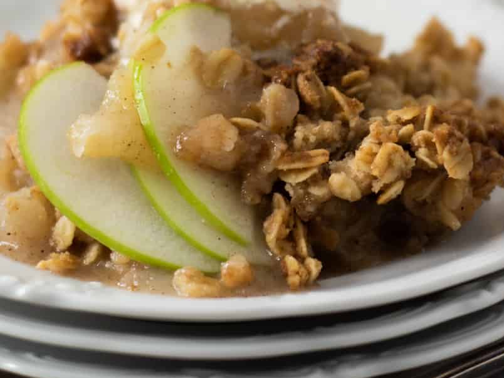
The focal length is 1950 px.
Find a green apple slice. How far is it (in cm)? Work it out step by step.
Pixel: (185, 109)
Edge pixels: (165, 14), (248, 257)
Apparent size = √((248 − 165)² + (257 − 14)²) = 257 px
Actual size ≈ 6.0 cm
Distance from the camera = focal length × actual size / apparent size = 1950 × 6.0 / 257 = 45.5 cm
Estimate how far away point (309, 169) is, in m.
0.450
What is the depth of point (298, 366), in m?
0.424
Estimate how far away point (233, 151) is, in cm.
45.0
